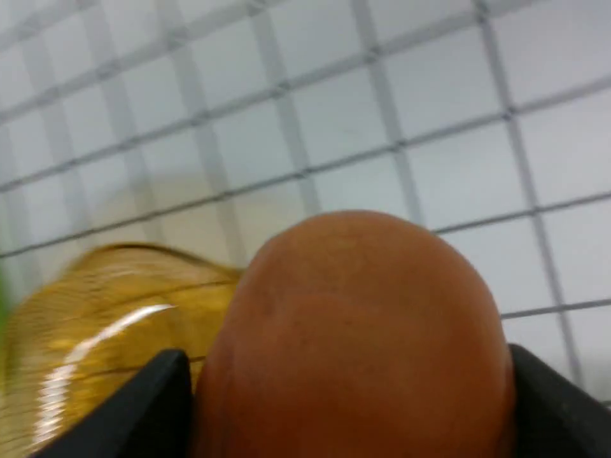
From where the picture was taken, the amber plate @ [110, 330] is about 31.4 centimeters away.
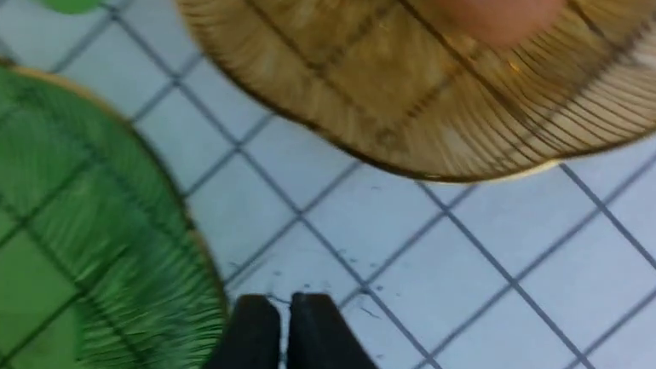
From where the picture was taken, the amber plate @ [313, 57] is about 32.2 centimeters away.
